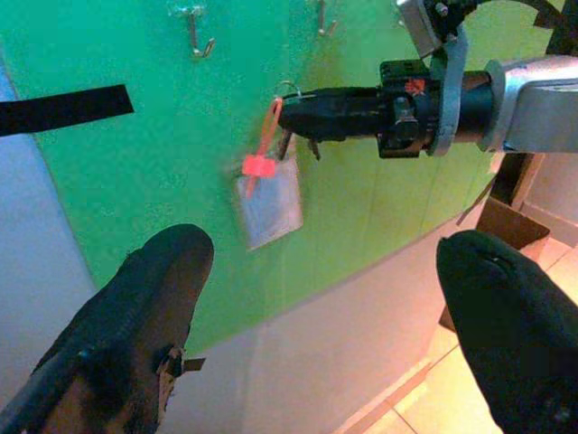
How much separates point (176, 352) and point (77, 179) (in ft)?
0.642

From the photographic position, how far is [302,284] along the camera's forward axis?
44.1 cm

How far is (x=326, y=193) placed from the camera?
0.371m

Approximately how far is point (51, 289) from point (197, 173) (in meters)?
0.131

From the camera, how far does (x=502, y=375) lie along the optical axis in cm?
7.4

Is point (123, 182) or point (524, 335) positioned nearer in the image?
point (524, 335)

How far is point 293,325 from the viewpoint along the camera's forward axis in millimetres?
480

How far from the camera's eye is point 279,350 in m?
0.492

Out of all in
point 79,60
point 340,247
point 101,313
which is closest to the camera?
point 101,313

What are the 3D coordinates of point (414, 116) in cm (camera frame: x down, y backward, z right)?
(-6.6, -24.2, 8.1)

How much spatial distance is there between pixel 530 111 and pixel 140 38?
0.791 ft

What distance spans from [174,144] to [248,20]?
0.319 feet

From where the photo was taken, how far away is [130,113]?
0.233 metres

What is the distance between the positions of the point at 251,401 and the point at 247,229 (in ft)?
1.021

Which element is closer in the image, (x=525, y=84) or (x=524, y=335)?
(x=524, y=335)

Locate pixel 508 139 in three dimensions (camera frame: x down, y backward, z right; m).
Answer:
(-0.052, -0.247, 0.146)

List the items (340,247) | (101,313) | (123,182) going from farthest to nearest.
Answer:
(340,247)
(123,182)
(101,313)

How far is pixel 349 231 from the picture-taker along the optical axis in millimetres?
442

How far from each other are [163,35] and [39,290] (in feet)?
0.626

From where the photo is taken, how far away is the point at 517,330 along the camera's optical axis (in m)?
0.071

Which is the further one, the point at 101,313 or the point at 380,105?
the point at 380,105

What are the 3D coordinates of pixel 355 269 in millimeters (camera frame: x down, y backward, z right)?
(73, -503, 86)

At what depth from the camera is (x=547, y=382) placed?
0.211 ft
